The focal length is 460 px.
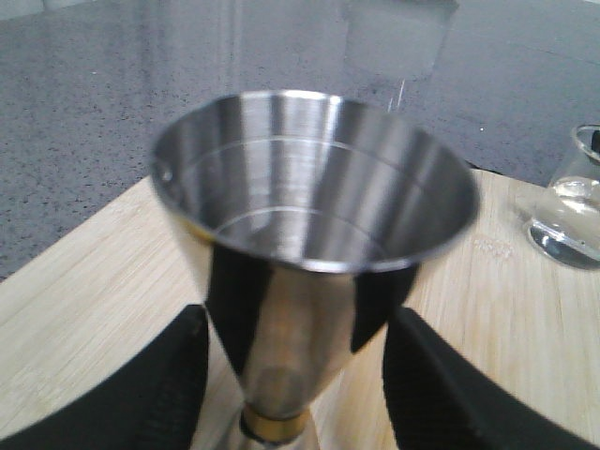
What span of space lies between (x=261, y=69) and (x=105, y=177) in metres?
0.234

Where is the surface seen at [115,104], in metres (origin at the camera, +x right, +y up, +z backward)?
(-0.144, 0.079, -0.363)

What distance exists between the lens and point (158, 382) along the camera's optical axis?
0.077 m

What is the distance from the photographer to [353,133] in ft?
0.278

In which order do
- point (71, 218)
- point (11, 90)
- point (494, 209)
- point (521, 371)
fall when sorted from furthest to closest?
point (11, 90) → point (494, 209) → point (71, 218) → point (521, 371)

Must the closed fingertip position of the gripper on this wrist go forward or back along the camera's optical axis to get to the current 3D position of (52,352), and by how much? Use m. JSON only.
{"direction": "forward", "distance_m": 0.047}

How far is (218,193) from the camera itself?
0.083m

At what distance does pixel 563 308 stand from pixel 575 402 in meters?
0.052

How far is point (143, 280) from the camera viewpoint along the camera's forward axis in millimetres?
196

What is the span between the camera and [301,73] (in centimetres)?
47.2

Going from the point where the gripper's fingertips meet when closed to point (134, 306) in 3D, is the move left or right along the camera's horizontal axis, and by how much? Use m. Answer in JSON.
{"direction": "left", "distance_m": 0.066}

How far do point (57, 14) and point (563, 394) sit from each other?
0.574 m

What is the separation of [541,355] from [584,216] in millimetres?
80

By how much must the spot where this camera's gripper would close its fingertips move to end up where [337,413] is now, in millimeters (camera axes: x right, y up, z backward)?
(13, -38, -44)

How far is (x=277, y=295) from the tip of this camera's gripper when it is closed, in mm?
63

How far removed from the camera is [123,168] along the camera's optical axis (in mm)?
293

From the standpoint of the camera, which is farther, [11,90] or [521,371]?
[11,90]

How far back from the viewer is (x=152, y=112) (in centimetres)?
36.1

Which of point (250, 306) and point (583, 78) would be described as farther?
point (583, 78)

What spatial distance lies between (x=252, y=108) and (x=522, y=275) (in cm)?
20.2

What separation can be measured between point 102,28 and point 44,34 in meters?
0.059

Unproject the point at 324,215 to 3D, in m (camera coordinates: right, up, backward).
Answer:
(0.005, -0.002, -0.098)

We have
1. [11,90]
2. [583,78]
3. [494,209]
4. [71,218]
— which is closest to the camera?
[71,218]

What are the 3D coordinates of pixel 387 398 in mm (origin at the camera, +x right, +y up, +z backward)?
(21, -46, -111)

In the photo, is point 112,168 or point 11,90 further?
point 11,90

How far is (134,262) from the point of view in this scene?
203 mm

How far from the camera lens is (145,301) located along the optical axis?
187mm
